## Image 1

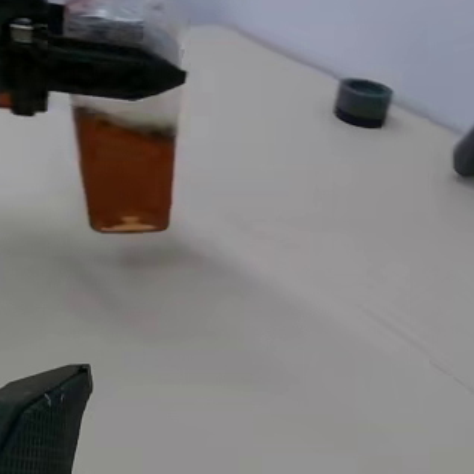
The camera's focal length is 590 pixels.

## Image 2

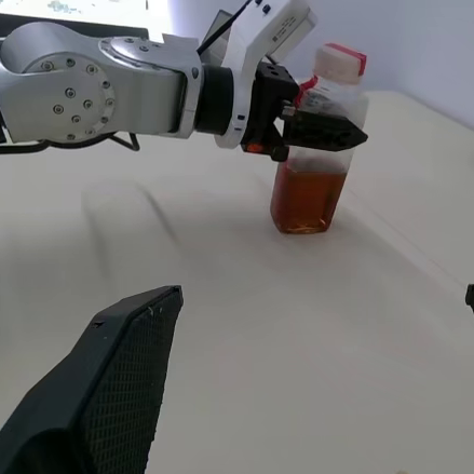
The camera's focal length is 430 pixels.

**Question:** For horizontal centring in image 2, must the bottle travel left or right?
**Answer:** left

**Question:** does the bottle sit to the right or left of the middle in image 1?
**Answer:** left

